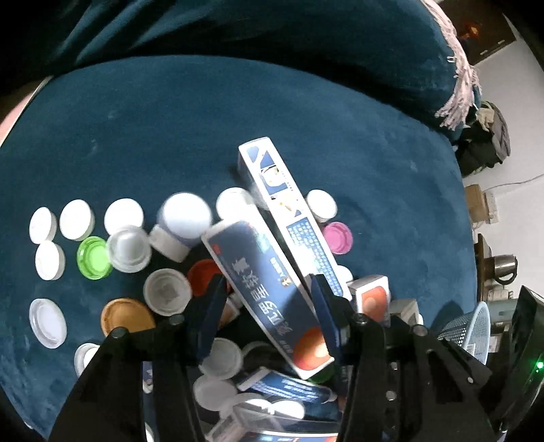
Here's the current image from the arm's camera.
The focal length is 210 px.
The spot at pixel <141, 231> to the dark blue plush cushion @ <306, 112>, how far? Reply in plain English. It's about 9 in.
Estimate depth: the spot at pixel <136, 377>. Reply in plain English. About 2 in from the camera.
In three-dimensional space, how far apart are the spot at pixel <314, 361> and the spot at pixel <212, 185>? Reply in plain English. The distance is about 6 in.
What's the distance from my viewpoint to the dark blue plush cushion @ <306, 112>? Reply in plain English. That's 9 in.
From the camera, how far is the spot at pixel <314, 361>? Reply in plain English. About 5 in.
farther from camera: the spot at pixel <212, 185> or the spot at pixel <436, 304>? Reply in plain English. The spot at pixel <436, 304>, I'd say.
